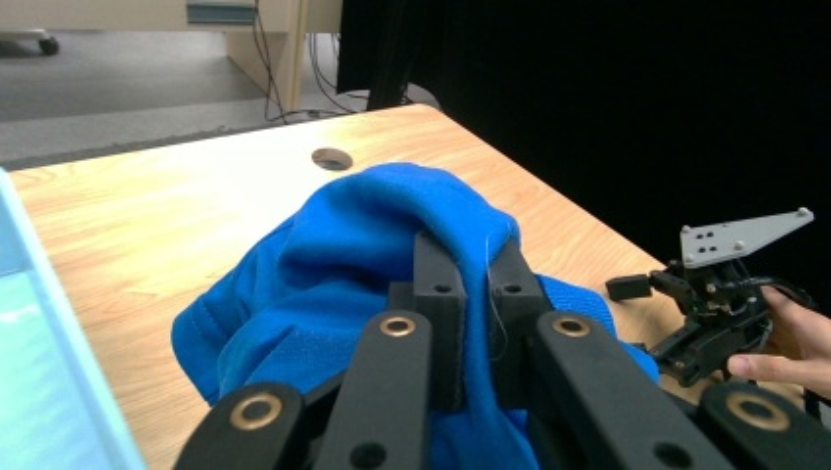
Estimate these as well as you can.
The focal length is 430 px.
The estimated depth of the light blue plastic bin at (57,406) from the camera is 241 mm.
